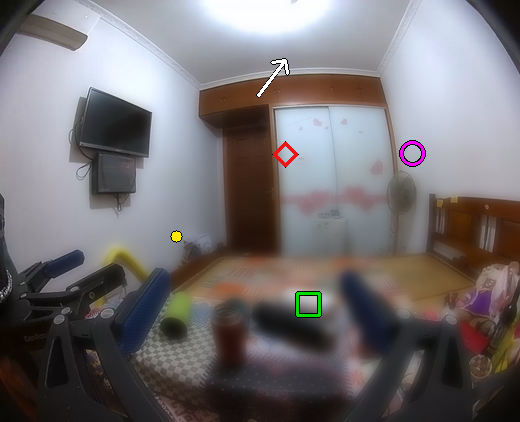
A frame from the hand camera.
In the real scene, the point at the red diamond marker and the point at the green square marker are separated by 2.15 meters, point to point.
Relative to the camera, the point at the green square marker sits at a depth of 0.43 meters.
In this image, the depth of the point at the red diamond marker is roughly 2.34 meters.
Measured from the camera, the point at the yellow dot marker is 2.07 meters away.
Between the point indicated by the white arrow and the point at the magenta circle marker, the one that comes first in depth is the point at the magenta circle marker.
